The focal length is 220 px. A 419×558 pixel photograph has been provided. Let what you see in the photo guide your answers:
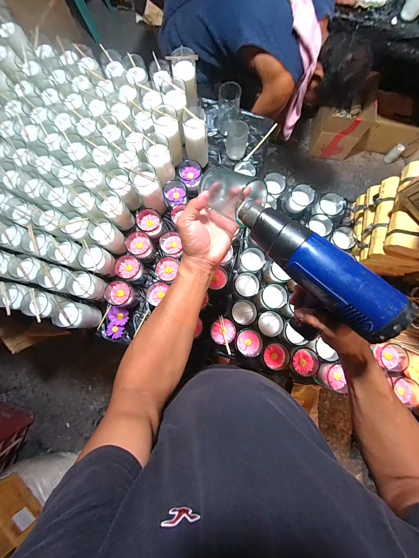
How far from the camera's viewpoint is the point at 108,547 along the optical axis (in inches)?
5.97

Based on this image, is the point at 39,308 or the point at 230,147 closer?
the point at 39,308

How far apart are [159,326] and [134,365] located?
0.217 ft

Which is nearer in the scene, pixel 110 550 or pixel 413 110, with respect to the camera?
pixel 110 550

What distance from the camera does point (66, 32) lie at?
1.347m

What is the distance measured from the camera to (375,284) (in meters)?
0.260

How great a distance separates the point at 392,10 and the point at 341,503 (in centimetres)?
159.9

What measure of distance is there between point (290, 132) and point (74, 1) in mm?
1551

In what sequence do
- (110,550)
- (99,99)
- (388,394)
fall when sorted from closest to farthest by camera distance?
(110,550) < (388,394) < (99,99)

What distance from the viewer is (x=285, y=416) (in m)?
0.305

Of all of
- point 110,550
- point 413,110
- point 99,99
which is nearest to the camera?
point 110,550

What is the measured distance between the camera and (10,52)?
692 mm

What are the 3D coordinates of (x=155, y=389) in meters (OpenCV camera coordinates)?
(-0.082, 0.168, 0.337)

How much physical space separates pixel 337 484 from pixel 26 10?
2.222 m

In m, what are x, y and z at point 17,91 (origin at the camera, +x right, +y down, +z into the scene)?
(-0.589, -0.576, 0.685)

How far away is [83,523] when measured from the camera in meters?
0.166

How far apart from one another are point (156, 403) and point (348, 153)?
1.869 m

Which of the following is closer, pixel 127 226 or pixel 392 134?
pixel 127 226

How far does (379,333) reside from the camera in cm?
25.7

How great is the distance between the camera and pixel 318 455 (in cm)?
26.4

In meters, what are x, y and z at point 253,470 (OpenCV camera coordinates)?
(0.045, 0.196, 0.228)

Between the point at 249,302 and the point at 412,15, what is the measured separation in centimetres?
133.7

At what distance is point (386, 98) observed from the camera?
127.7cm
